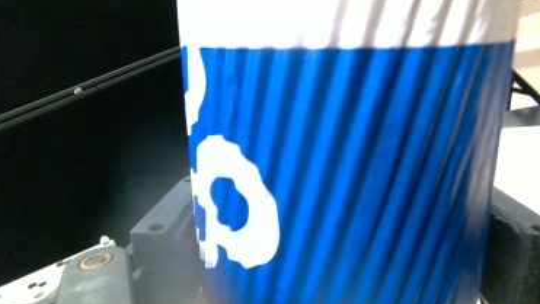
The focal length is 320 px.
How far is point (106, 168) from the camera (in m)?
1.11
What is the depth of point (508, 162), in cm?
40.1
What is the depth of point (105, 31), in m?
1.09
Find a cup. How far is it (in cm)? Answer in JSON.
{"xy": [342, 186], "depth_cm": 4.9}
